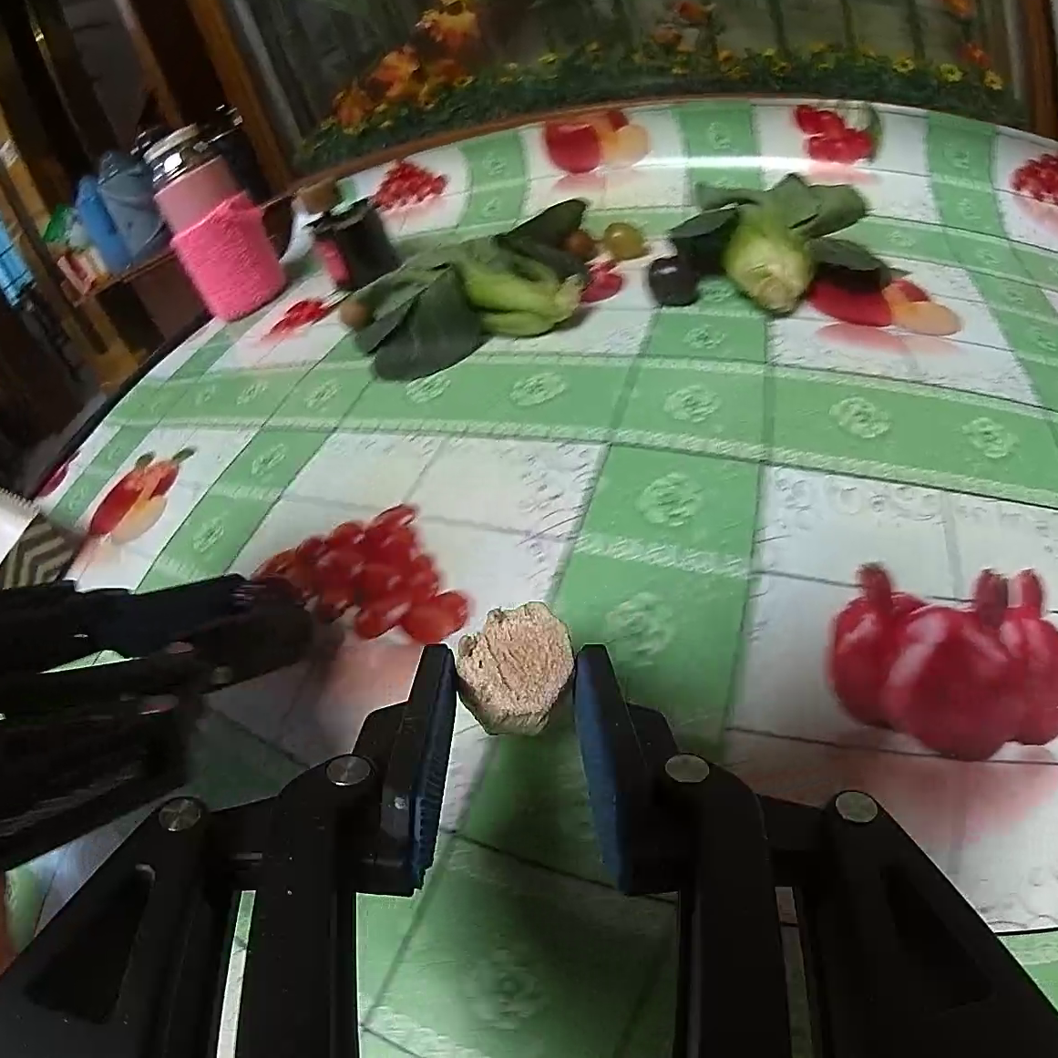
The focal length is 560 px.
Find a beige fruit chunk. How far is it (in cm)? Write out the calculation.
Position in the image: (517, 664)
Endpoints: (515, 610), (515, 734)
Span in pixels = 734 − 610 = 124 px
Actual span ≈ 2.8 cm
Depth = focal length × actual span / span in pixels = 560 × 2.8 / 124 = 12.6 cm
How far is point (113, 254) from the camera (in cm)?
130.0
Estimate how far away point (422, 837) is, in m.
0.071
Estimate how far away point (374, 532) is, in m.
0.208
